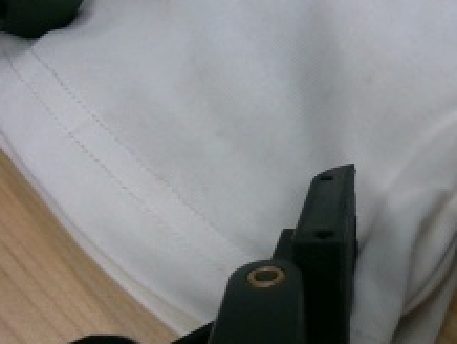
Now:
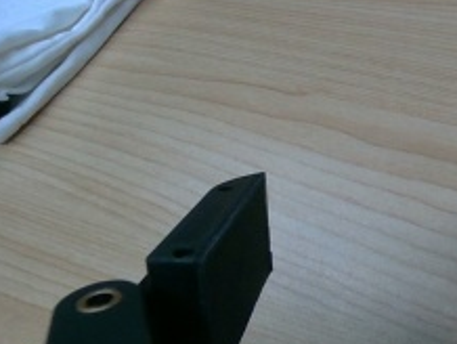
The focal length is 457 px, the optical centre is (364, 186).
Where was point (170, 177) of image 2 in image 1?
out of view
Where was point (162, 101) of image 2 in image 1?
out of view
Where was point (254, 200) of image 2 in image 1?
on the gripper
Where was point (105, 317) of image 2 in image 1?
on the gripper
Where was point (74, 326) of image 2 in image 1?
on the gripper
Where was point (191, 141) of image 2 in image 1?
out of view
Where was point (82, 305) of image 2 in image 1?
on the gripper
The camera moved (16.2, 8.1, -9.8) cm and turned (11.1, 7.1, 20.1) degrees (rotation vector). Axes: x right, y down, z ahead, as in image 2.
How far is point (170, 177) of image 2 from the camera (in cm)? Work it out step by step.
Match in image 1: out of view, so can't triangulate
Estimated depth ≈ 17.5 cm
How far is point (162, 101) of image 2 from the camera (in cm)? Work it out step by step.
Match in image 1: out of view, so can't triangulate
Estimated depth ≈ 20.2 cm
